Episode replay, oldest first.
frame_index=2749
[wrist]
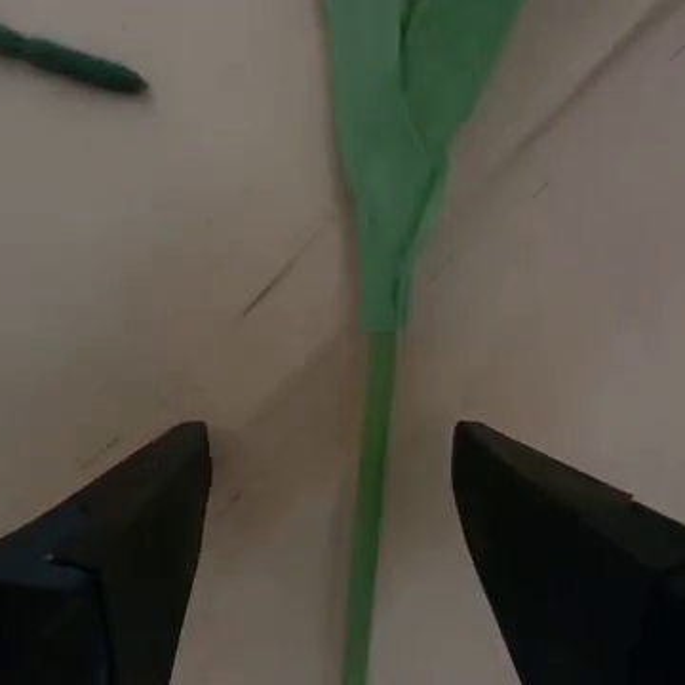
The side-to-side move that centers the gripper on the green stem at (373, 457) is 0.7 cm to the right.
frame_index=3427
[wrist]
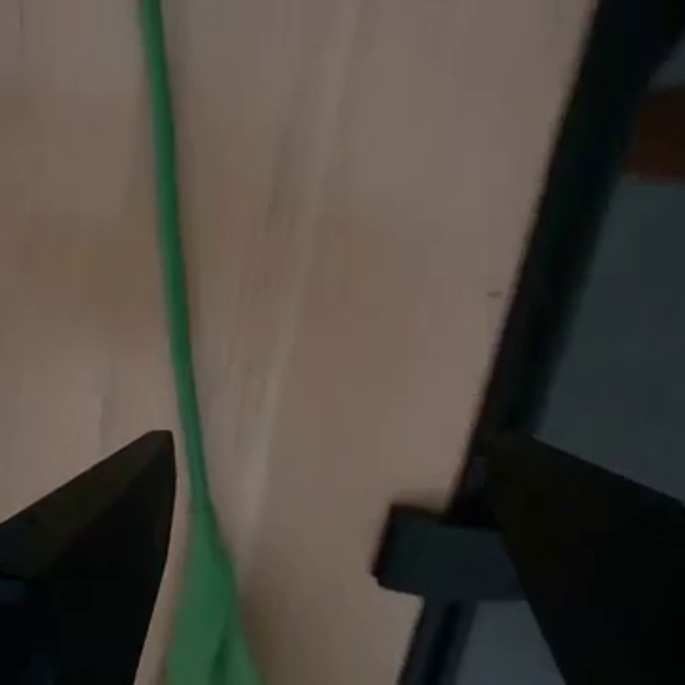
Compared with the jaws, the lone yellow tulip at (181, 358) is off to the left.
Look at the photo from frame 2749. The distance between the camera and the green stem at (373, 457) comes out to 11.3 cm.
